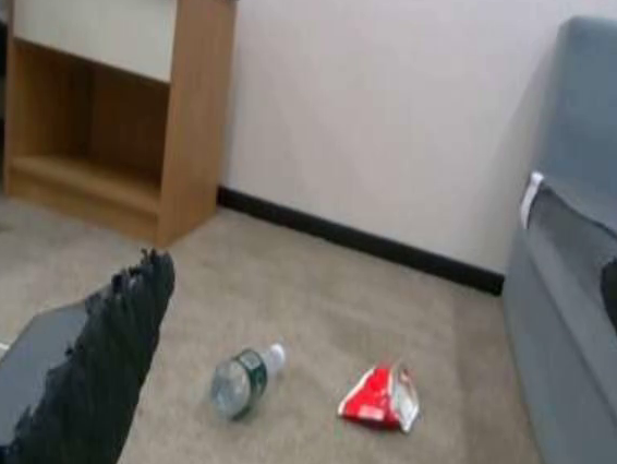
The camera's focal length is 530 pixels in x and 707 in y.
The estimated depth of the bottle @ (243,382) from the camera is 72 centimeters.
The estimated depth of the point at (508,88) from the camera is 139 centimeters.
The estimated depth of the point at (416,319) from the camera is 120 centimeters.
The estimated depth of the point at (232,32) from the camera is 144 centimeters.
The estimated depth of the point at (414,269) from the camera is 149 centimeters.
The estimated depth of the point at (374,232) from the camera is 151 centimeters.
